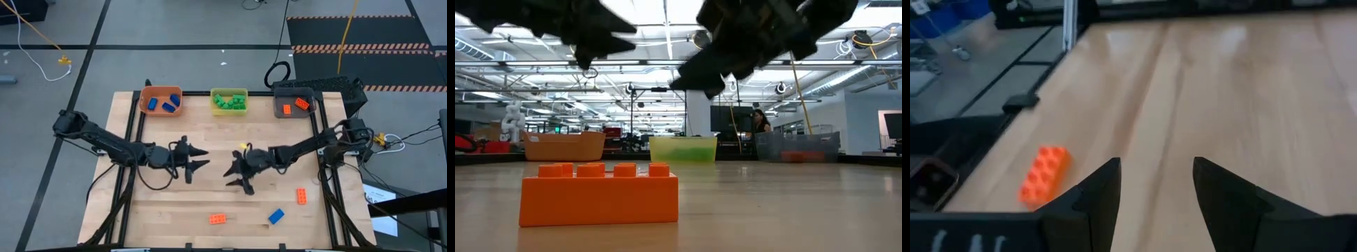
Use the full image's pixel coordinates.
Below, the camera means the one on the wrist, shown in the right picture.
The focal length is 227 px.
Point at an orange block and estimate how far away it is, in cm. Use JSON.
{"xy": [1044, 174], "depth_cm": 22.8}
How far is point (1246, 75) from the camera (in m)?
0.298
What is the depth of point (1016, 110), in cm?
34.5
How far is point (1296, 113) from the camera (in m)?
0.243
